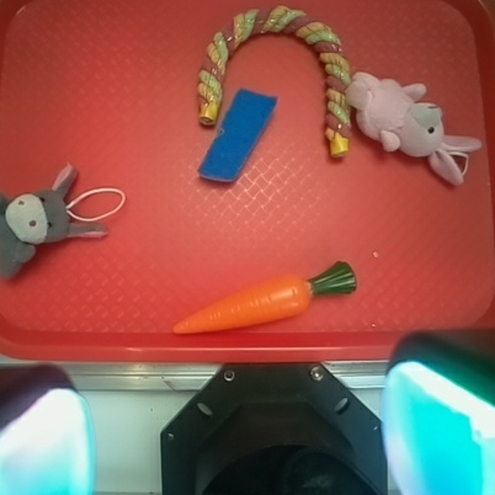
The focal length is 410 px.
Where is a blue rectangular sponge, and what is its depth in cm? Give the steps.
Pixel: (238, 134)
Edge pixels: (215, 181), (260, 93)
Apparent size = sqrt((260 - 215)^2 + (181 - 93)^2) = 99 px
Actual size ≈ 6.9 cm
Distance = focal length * actual size / apparent size = 410 * 6.9 / 99 = 28.6 cm
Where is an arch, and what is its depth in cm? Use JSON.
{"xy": [282, 20], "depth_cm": 29.8}
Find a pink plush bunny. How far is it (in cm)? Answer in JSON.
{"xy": [408, 123], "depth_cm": 27.2}
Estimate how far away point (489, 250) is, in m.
0.295
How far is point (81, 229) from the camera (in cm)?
28.1
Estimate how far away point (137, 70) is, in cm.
30.2
